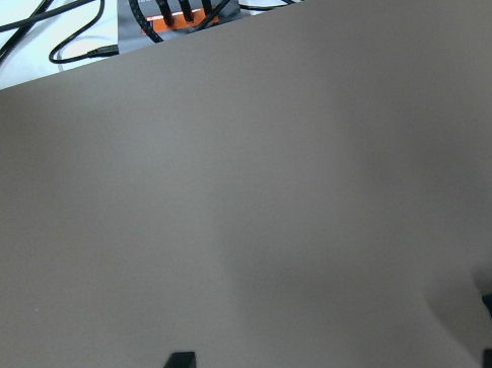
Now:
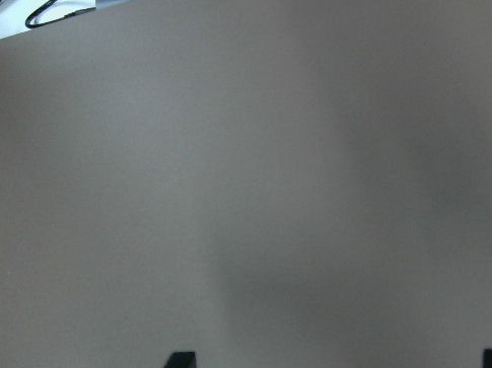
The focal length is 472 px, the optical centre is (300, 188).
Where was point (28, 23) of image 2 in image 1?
[52, 58]
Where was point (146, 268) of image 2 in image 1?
[167, 311]
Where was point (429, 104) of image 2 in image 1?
[443, 152]
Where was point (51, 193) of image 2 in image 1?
[75, 234]
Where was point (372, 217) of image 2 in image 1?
[387, 264]
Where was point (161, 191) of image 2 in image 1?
[182, 234]
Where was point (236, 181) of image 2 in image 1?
[255, 226]
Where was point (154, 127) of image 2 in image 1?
[175, 170]
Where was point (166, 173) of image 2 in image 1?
[187, 217]
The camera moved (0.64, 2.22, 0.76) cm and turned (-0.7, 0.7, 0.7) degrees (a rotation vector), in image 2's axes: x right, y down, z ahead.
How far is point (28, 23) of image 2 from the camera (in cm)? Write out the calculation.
Match in image 1: (52, 58)
Lens distortion: small
Corrected for the turn = (52, 58) rotated by (0.7, -0.7, -0.7) degrees = (42, 54)
Disparity in y = 54 - 23 = 31 px
Pixels from centre = 54 - 188 = -134 px
Depth = (focal length * move down - pixels from centre * move ahead) / disparity = (472 * 2.22 - (-134) * 0.76) / 31 = (1047.84 - (-101.84)) / 31 = 1149.68 / 31 = 37.1 cm
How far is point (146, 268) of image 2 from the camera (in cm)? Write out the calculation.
Match in image 1: (167, 311)
Lens distortion: small
Corrected for the turn = (167, 311) rotated by (0.7, -0.7, -0.7) degrees = (163, 307)
Disparity in y = 307 - 268 = 39 px
Pixels from centre = 307 - 188 = 119 px
Depth = (focal length * move down - pixels from centre * move ahead) / disparity = (472 * 2.22 - 119 * 0.76) / 39 = (1047.84 - 90.44) / 39 = 957.4 / 39 = 24.5 cm
